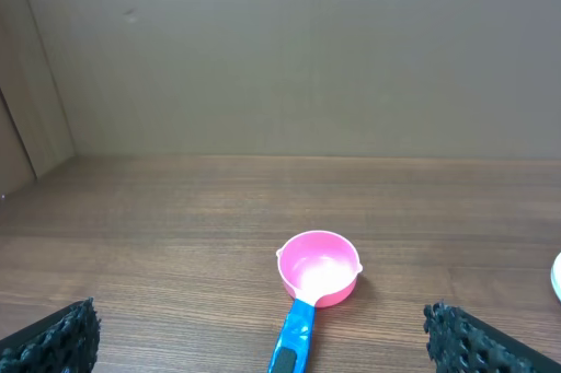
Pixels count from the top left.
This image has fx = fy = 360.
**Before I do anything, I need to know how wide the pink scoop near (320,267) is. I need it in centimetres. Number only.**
7.2

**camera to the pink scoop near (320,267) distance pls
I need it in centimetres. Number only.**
35.0

